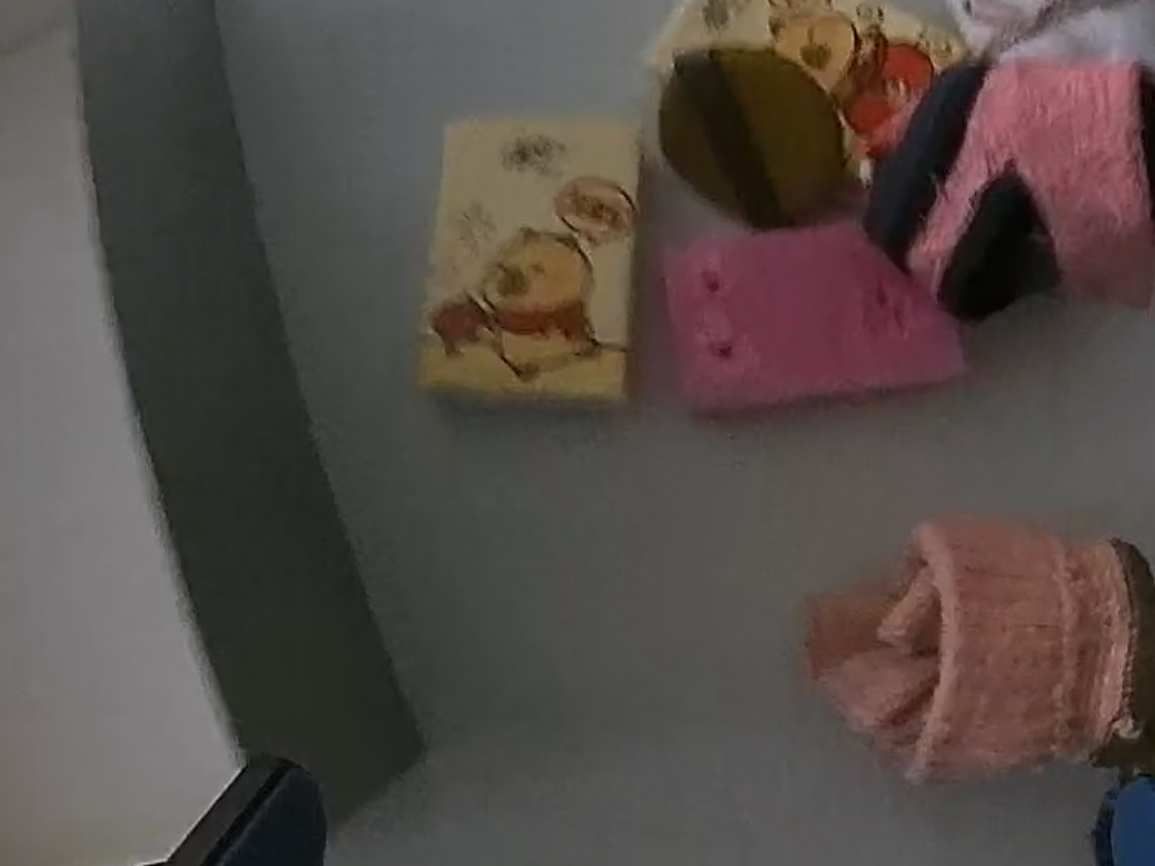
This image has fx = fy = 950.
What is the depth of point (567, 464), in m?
0.273
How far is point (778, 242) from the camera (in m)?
0.260
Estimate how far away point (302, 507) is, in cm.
25.1
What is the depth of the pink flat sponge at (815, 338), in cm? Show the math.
Physical size ≈ 4.9 cm
Endpoints: (801, 228), (823, 399)
Size in pixels = √((823 - 801)² + (399 - 228)²) = 172 px
Depth = focal length · physical size / size in pixels = 950 · 4.9 / 172 = 27.1 cm
